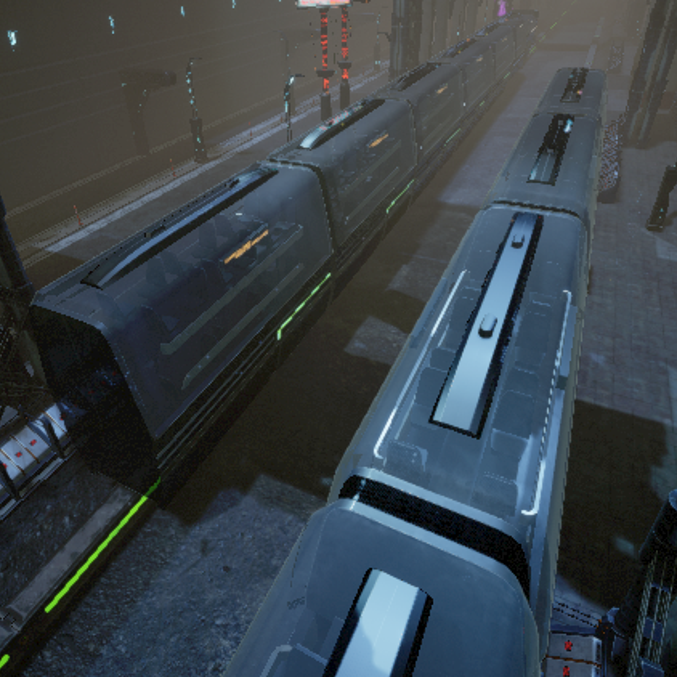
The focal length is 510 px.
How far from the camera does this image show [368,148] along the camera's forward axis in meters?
16.5

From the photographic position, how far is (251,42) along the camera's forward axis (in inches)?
1424

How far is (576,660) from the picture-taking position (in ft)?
28.4

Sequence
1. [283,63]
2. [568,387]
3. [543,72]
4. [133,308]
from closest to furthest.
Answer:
[133,308] < [568,387] < [283,63] < [543,72]

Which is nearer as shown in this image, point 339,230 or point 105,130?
point 339,230

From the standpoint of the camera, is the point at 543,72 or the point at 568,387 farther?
the point at 543,72

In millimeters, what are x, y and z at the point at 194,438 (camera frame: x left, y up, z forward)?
(3126, -2092, 11216)

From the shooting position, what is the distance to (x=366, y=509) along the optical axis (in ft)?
18.7

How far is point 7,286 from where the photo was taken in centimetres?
1140

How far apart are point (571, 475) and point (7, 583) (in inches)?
473

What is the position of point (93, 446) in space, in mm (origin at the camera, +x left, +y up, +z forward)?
(5306, -2277, 11114)

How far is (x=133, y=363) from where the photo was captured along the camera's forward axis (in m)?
9.87

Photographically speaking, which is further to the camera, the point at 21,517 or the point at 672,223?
the point at 672,223

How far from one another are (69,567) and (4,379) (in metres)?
4.36

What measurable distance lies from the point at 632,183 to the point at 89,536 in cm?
2618

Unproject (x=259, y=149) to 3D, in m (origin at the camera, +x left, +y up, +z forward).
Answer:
(4.87, 11.52, 29.73)

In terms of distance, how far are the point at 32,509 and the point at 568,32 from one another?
87.2 metres

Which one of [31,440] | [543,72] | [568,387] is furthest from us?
[543,72]

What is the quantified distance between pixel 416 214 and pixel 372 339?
10.0m

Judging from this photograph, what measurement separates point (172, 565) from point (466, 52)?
33706 millimetres

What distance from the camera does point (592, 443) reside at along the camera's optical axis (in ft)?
41.4

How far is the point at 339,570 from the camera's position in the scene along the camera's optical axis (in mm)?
6531

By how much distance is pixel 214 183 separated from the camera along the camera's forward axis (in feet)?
83.9
